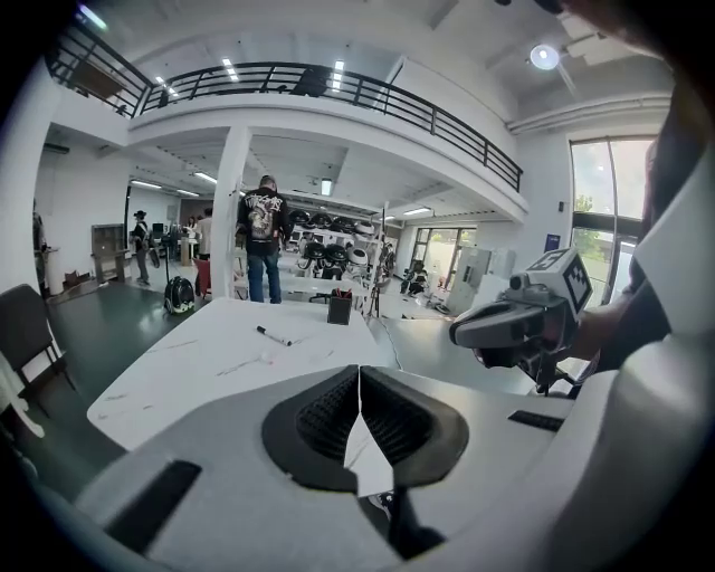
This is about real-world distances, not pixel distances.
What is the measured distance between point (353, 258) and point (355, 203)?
0.752 metres

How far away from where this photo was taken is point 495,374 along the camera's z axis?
153.9 cm

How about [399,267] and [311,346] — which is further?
[399,267]

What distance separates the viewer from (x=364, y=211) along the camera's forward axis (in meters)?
2.855

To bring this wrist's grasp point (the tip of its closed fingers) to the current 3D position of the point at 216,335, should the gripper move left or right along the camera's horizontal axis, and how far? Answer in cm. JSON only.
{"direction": "left", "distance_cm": 46.0}

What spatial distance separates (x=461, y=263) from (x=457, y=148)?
2.843m

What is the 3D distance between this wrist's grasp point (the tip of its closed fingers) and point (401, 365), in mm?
1746

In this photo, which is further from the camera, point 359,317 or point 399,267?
point 399,267

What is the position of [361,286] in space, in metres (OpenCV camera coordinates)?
(0.086, 0.056, 2.927)

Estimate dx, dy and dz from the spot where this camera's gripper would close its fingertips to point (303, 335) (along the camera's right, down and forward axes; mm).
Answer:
(-195, 131, 455)

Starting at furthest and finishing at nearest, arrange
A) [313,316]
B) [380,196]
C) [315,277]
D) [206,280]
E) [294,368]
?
[380,196], [315,277], [206,280], [313,316], [294,368]

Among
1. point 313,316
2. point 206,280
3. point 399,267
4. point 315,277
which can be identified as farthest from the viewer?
point 399,267

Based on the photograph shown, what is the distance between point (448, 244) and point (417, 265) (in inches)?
55.09

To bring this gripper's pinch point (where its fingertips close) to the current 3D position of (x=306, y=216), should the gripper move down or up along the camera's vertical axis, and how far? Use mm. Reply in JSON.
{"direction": "up", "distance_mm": 990}

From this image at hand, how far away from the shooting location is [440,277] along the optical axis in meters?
5.411

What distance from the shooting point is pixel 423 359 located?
1766 millimetres

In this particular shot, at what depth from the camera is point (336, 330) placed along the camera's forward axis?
25.40 inches

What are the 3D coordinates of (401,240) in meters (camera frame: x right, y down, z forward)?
(1.509, -1.426, 5.446)

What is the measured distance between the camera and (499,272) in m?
3.137

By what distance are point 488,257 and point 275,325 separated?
4468 mm

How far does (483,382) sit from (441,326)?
143.7 centimetres

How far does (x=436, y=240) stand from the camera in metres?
5.481

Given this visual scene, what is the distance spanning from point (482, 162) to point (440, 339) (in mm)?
3377

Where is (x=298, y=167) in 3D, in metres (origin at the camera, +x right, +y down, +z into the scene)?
(-1.313, -2.661, 3.303)

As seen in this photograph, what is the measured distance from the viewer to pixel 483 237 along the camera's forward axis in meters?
3.909

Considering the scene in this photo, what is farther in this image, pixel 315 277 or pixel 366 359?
pixel 315 277

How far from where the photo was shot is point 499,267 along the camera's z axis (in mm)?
3144
